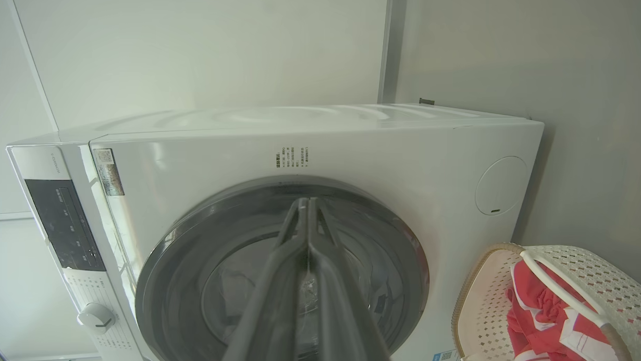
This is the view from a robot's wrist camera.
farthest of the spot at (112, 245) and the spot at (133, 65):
The spot at (133, 65).
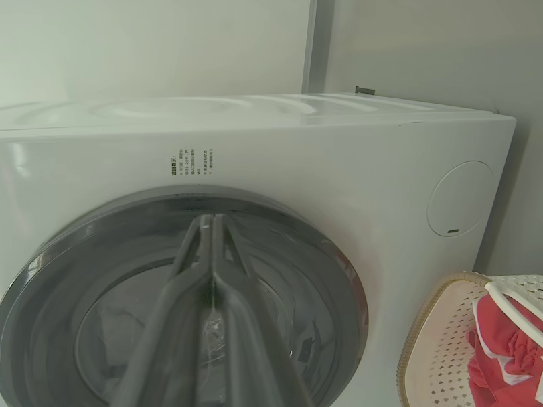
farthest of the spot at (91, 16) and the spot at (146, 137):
The spot at (91, 16).
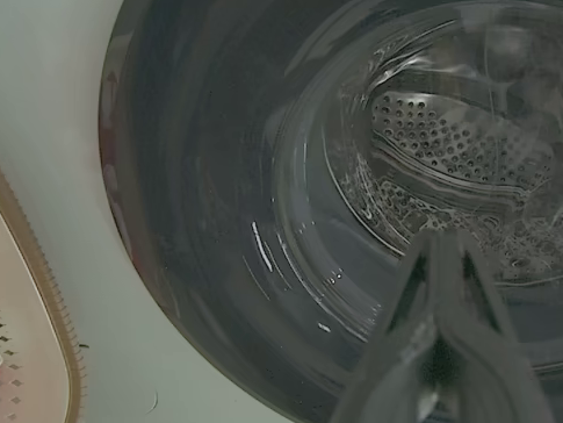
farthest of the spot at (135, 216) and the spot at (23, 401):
The spot at (23, 401).
